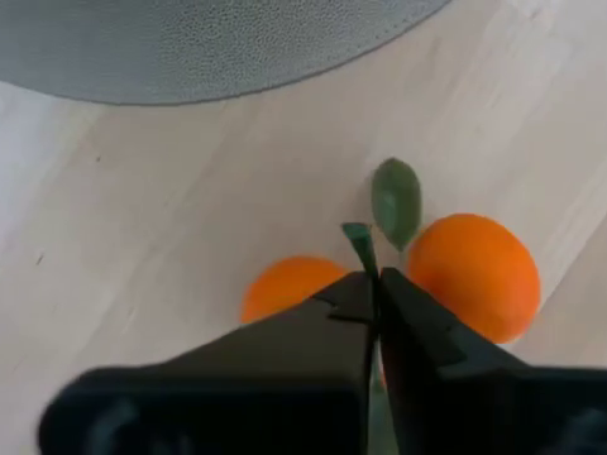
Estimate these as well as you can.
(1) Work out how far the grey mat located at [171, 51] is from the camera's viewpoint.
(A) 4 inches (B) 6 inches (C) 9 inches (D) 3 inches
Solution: B
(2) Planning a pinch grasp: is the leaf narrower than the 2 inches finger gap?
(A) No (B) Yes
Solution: B
